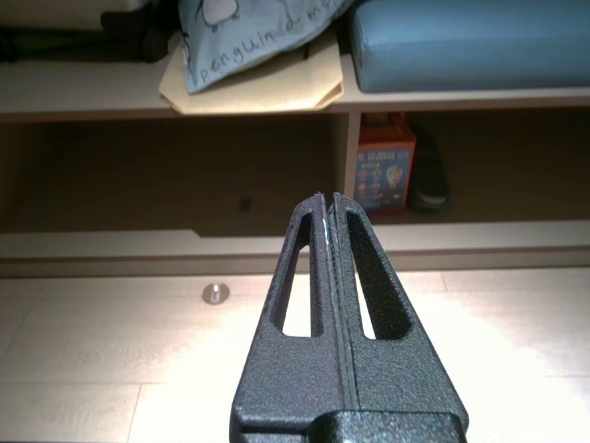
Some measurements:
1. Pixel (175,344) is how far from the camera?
Approximately 863 millimeters
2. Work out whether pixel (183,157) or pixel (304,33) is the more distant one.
Pixel (183,157)
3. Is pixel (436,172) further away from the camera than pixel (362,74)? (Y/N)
Y
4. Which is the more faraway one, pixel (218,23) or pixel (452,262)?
Pixel (452,262)
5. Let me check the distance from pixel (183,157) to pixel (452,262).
Approximately 719 millimeters
